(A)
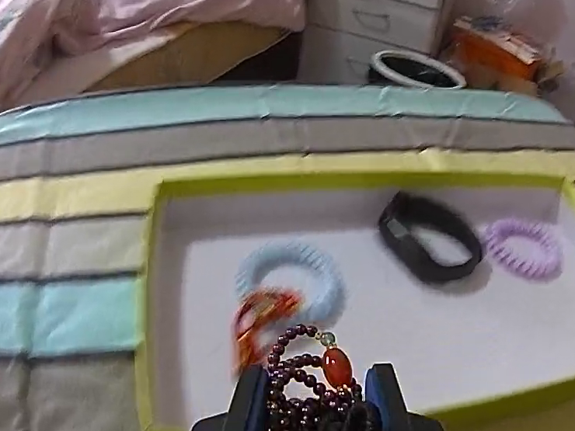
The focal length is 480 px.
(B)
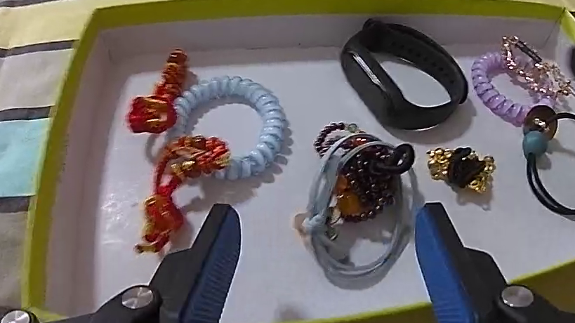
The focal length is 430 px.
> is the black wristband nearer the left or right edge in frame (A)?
Right
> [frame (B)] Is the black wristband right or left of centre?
Right
